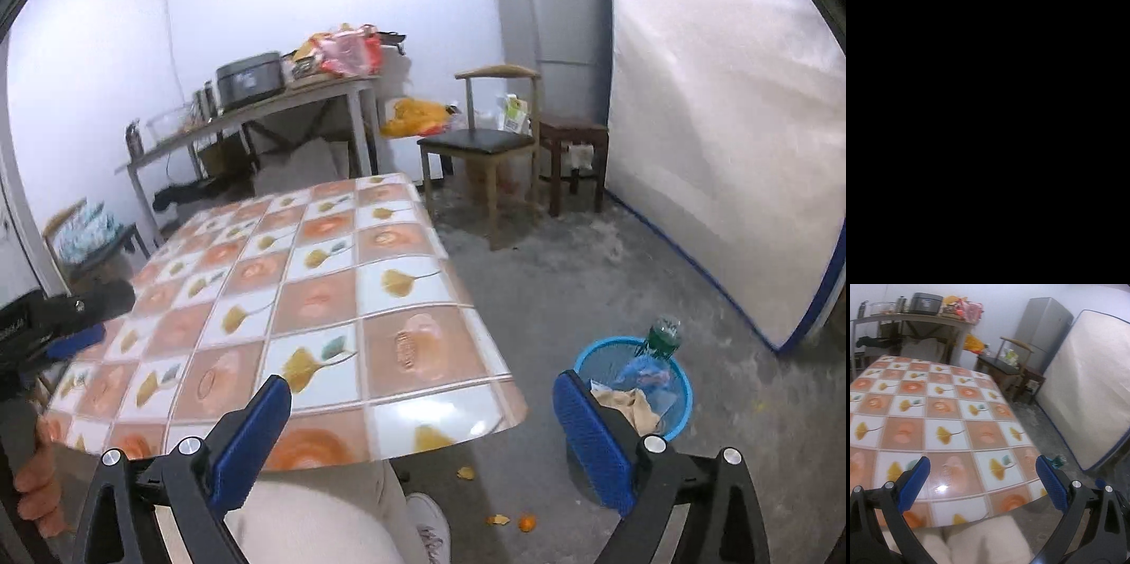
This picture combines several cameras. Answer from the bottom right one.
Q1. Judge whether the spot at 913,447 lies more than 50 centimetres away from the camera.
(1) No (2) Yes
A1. (1)

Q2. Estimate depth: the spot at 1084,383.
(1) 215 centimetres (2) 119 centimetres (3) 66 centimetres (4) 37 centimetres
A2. (2)

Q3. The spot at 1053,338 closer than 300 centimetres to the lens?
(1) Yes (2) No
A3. (1)

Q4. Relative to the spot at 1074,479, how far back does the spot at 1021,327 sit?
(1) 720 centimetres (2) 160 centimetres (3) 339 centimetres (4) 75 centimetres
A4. (4)

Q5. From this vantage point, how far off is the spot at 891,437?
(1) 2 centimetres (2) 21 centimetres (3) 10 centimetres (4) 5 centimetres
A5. (2)

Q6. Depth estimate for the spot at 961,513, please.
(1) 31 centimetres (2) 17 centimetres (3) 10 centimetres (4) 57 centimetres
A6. (2)

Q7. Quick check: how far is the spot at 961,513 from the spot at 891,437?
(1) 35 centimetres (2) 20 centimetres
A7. (2)

